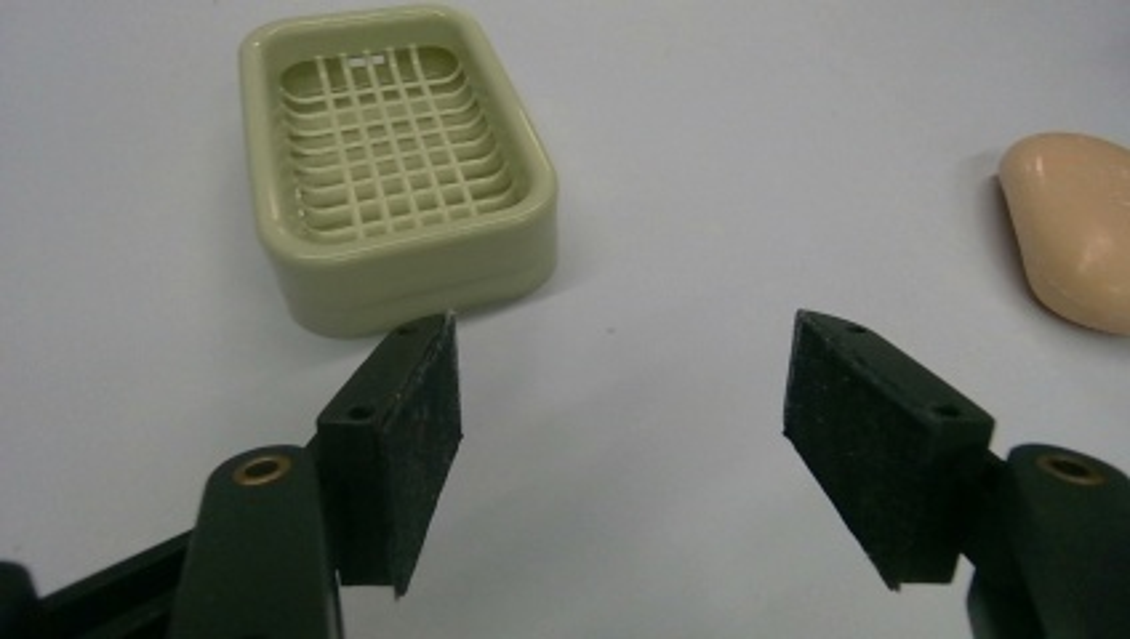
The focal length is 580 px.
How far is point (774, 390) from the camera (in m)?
0.174
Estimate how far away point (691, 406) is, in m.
0.169
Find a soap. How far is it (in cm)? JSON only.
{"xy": [1080, 227], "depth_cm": 19.5}
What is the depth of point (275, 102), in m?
0.194
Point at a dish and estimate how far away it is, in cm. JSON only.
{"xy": [401, 161], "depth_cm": 19.4}
